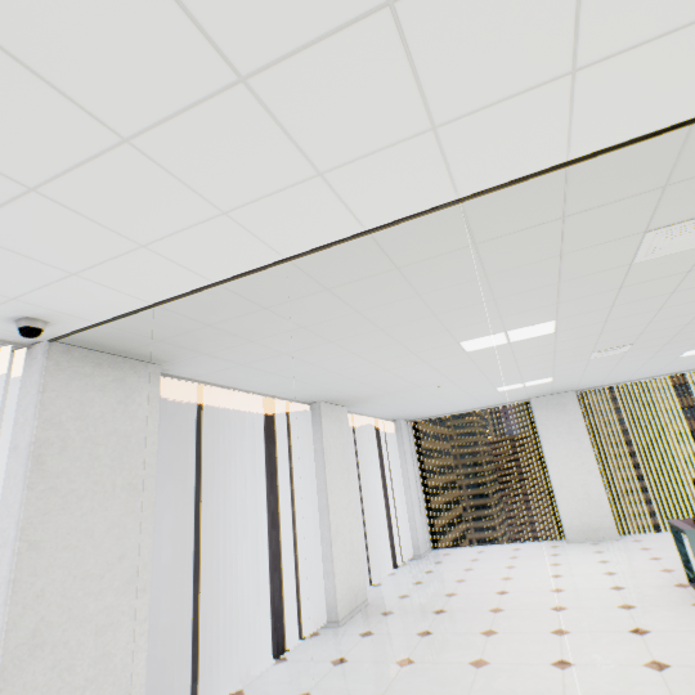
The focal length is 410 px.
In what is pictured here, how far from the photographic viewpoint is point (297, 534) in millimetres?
6267

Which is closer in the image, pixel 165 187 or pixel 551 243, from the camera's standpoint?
pixel 165 187

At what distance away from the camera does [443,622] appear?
526 cm

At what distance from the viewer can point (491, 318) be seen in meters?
3.71

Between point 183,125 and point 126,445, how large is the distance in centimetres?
285

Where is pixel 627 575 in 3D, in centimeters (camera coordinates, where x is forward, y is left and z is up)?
(586, -403, -326)

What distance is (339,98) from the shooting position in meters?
1.36

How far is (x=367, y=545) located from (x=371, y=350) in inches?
3188

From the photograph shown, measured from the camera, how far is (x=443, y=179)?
180 centimetres

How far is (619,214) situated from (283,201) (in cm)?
188

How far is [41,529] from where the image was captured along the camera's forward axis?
2.85m

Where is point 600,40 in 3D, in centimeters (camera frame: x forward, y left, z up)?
(122, -82, 99)

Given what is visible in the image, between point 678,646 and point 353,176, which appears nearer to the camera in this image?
point 353,176

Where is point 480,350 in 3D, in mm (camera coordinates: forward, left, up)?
(4761, -1581, -28)

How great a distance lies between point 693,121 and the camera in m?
1.59

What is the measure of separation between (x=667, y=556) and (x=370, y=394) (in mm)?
5412

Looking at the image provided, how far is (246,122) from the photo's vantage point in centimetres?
143

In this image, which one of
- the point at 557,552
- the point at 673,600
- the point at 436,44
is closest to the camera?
the point at 436,44

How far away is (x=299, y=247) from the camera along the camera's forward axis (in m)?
2.24

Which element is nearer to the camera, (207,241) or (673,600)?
(207,241)

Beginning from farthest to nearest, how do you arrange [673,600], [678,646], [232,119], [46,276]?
[673,600]
[678,646]
[46,276]
[232,119]

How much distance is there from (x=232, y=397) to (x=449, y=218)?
4239mm

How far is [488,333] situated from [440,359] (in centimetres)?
90
